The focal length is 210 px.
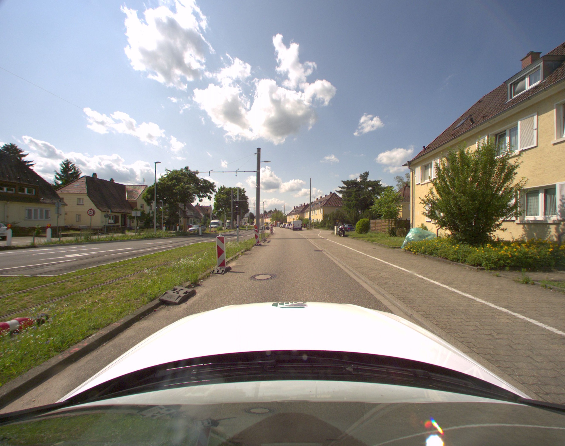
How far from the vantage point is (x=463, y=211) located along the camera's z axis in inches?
312

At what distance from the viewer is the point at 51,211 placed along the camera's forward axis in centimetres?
2659

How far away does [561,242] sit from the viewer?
7550 millimetres

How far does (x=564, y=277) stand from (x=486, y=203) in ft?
10.5

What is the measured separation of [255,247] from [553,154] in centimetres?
1420

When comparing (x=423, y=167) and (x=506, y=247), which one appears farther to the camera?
(x=423, y=167)

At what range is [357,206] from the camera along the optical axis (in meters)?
51.2

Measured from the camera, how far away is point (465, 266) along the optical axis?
691cm

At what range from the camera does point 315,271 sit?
669 cm

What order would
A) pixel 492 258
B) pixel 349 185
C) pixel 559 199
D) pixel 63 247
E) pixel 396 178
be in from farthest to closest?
pixel 396 178
pixel 349 185
pixel 63 247
pixel 559 199
pixel 492 258

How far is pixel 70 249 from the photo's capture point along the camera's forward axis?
1378 cm

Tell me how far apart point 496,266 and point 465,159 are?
4.05 m

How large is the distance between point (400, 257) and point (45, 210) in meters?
38.4

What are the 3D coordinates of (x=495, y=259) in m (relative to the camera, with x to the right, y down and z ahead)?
(6.49, 1.17, 6.56)

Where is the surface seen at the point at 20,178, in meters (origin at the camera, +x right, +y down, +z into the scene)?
(-31.86, -5.10, 25.34)

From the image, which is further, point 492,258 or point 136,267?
point 136,267

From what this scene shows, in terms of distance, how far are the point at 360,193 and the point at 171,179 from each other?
41511 millimetres

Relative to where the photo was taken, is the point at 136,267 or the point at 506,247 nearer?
the point at 506,247

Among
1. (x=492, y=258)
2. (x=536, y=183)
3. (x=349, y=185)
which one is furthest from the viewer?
(x=349, y=185)

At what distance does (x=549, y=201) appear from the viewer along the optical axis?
8178mm

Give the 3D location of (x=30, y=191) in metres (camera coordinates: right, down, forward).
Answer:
(-30.85, -3.66, 25.52)

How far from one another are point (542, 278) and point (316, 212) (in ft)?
197

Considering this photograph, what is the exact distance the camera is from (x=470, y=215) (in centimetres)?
782
